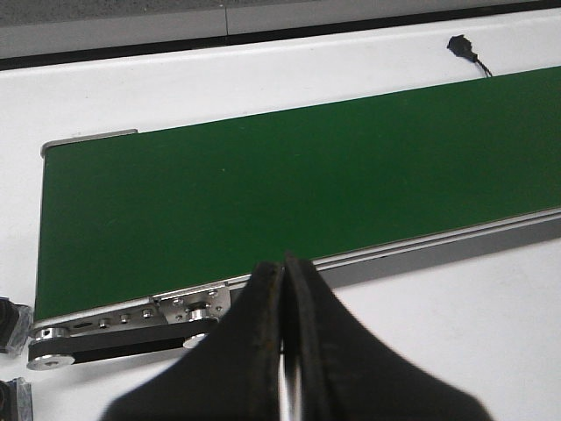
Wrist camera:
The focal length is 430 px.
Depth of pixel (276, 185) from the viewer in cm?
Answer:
35.0cm
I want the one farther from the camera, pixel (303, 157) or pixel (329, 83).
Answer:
pixel (329, 83)
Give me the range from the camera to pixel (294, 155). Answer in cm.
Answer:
36.7cm
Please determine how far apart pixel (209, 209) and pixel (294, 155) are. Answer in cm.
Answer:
8.6cm
